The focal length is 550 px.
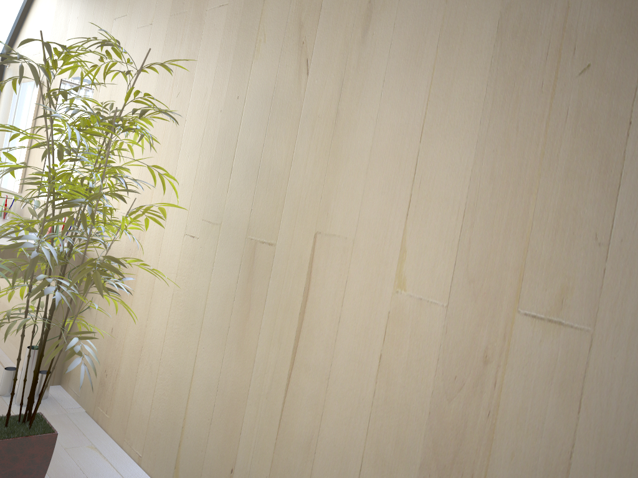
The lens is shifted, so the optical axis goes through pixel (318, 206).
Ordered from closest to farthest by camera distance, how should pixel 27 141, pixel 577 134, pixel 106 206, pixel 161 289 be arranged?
1. pixel 577 134
2. pixel 106 206
3. pixel 161 289
4. pixel 27 141

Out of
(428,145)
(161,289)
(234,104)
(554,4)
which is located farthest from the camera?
(161,289)

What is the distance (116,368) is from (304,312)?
1354mm

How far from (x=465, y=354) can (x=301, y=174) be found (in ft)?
2.78

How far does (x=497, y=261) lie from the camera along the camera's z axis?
1377 mm

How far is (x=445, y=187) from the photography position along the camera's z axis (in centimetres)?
152

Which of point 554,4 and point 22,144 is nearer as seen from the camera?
point 554,4

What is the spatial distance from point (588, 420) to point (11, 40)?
5359 mm

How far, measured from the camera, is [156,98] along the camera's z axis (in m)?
2.82

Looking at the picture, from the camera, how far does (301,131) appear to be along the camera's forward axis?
1.98m

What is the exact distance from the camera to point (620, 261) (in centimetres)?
118

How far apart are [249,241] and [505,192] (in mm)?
1037

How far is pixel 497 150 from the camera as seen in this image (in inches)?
56.0

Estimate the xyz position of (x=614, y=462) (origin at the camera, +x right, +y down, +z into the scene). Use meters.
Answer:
(0.61, 0.53, 1.13)

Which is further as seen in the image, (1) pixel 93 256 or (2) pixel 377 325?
(1) pixel 93 256

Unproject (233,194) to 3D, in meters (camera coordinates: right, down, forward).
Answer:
(-0.35, -0.05, 2.22)

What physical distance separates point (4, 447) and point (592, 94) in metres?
2.12

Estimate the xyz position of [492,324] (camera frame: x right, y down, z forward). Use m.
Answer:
(0.43, 0.29, 1.36)

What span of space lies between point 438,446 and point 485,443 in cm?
14

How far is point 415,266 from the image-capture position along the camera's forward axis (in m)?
1.55

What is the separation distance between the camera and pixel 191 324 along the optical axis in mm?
2296

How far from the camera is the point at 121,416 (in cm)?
260

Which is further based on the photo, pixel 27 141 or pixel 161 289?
pixel 27 141
